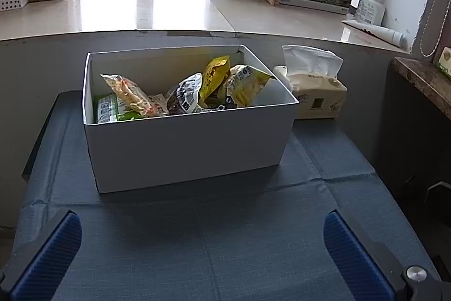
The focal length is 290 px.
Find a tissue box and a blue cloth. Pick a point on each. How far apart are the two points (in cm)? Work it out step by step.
Tissue box: pixel (320, 95), depth ≈ 54.7 cm
Blue cloth: pixel (206, 296), depth ≈ 28.7 cm
Difference across the image ≈ 33.6 cm
Depth difference = 54.7 - 28.7 = 26.0 cm
Distance = √(difference across the image² + depth difference²) = √(33.6² + 26.0²) = 42.5 cm
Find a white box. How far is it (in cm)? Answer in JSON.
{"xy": [166, 149], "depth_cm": 37.1}
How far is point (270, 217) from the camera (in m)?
0.384
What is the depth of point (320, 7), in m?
0.890
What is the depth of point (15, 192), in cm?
73.4
